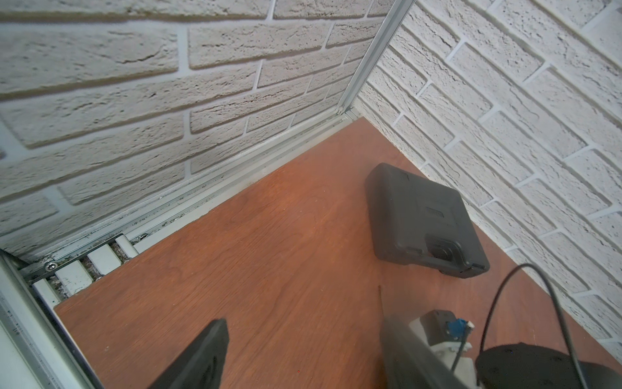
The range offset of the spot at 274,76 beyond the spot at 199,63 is 11 cm.
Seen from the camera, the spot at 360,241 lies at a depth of 41 cm.
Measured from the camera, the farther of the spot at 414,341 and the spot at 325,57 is the spot at 325,57.
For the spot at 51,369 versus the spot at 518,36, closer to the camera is the spot at 51,369.
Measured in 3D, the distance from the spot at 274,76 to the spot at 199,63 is 14 cm.
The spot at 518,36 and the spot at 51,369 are 81 cm apart.
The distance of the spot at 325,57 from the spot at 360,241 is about 34 cm.
